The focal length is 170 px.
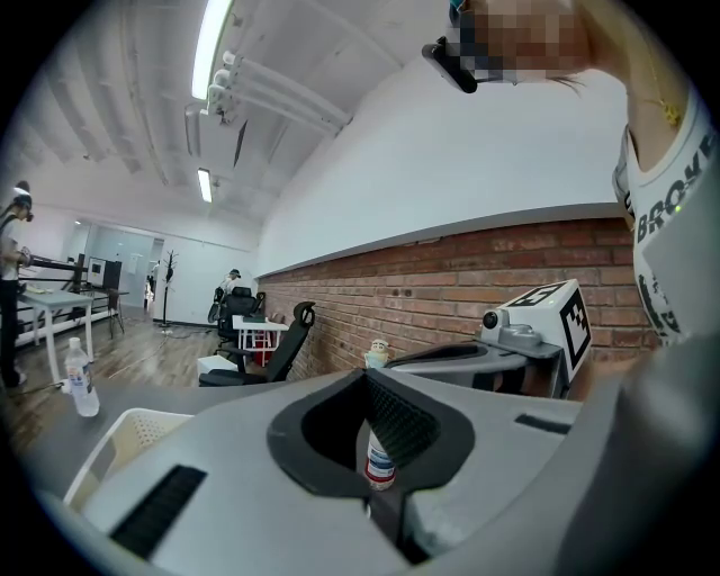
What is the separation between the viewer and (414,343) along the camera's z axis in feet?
2.321

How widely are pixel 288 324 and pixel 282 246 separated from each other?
976 mm

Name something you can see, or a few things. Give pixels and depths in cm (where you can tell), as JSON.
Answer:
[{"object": "plain white wall", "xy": [450, 159], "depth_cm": 52.7}, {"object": "black chair", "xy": [287, 340]}, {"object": "brick wall", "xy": [450, 296], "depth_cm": 62.2}]

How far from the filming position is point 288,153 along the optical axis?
203.9 centimetres

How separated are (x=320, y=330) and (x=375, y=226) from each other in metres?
0.921

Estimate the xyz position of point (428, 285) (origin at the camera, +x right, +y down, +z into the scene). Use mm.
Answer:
(285, -5, 701)

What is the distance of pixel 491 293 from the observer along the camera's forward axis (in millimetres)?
509

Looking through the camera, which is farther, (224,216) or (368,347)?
(224,216)

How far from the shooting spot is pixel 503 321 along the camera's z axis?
0.434 ft

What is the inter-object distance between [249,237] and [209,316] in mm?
2248

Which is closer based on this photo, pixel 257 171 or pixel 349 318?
pixel 349 318

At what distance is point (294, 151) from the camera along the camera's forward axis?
1.995 metres

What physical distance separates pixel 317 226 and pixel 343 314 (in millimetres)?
732

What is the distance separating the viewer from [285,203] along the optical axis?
246.6cm

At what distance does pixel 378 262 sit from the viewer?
3.091 ft

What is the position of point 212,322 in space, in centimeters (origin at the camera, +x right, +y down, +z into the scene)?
(-347.8, 83.8, 317.9)

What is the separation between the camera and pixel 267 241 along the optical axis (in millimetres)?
3088
